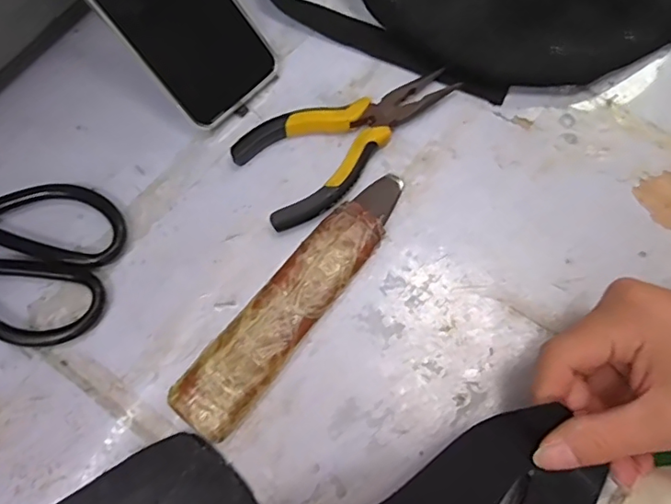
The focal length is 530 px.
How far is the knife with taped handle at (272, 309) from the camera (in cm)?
32.1
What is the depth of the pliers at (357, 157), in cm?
35.2
